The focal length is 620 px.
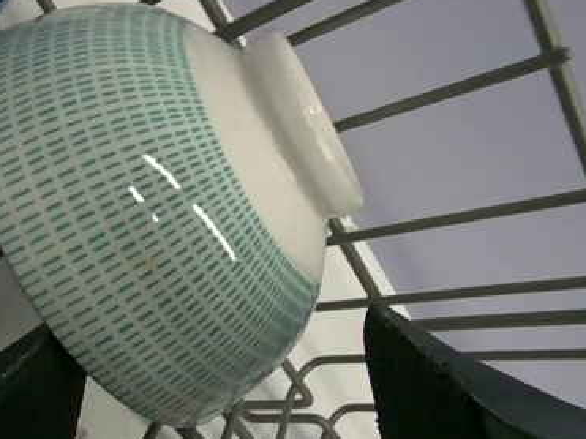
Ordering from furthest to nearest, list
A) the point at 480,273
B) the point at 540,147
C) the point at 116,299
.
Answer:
the point at 480,273
the point at 540,147
the point at 116,299

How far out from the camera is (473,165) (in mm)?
351

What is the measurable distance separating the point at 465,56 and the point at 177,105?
226 mm

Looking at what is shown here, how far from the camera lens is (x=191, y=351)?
4.58 inches

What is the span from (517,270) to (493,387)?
1.023ft

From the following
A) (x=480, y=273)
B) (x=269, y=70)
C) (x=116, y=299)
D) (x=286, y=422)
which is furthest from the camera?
(x=480, y=273)

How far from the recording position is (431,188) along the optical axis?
37.2 cm

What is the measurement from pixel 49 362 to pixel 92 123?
0.044 meters

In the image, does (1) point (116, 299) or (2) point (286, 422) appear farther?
(2) point (286, 422)

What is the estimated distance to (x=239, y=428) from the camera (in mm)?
244

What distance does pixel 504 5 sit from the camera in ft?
0.944

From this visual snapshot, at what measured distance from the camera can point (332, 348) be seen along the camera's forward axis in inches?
12.81

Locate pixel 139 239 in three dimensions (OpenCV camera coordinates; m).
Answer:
(-0.027, 0.003, 0.108)

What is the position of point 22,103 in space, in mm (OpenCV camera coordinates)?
(-49, -21, 109)

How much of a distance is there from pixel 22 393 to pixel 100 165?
41 millimetres

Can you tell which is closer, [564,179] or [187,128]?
[187,128]

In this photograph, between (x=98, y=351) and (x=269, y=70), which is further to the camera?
(x=269, y=70)

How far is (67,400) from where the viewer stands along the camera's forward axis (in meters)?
0.118

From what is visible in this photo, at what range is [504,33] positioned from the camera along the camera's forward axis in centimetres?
29.6

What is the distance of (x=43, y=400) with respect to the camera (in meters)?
0.103

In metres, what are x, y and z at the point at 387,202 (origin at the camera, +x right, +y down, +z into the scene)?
(0.057, -0.010, 0.388)

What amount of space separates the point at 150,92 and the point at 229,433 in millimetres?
161

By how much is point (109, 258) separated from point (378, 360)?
0.061 meters
